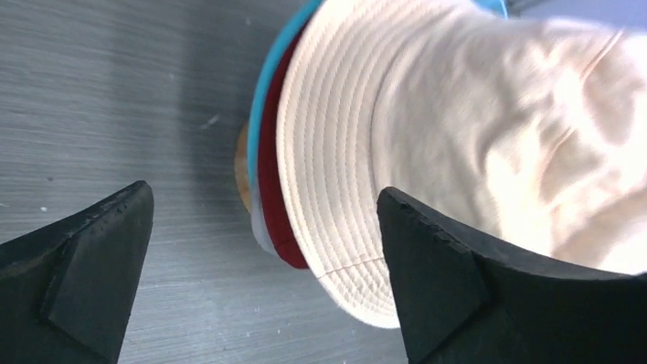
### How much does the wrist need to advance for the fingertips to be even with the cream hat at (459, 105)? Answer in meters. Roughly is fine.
0.05 m.

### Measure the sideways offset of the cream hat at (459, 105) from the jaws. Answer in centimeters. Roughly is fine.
9 cm to the right.

